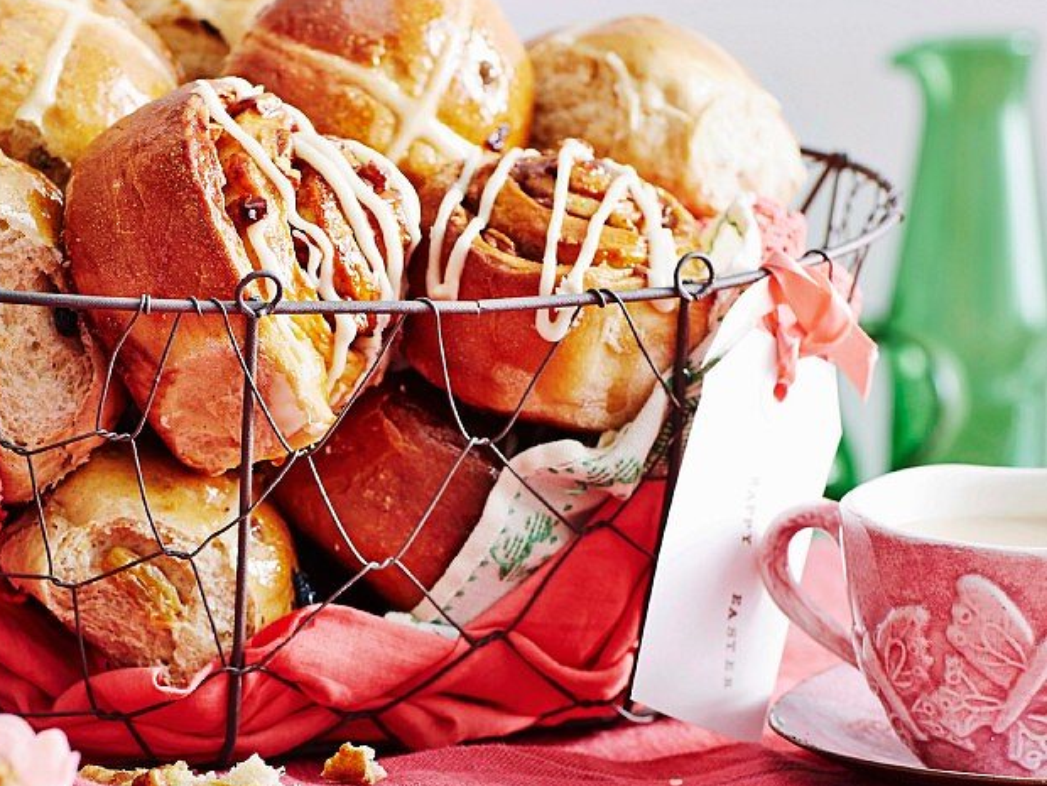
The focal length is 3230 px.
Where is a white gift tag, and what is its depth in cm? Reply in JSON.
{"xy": [728, 528], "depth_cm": 89.2}
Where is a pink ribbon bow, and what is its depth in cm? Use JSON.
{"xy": [811, 306], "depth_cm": 88.3}
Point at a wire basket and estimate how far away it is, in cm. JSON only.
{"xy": [333, 589], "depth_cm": 90.9}
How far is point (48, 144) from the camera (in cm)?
88.5
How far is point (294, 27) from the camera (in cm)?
89.9
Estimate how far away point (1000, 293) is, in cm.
113.1
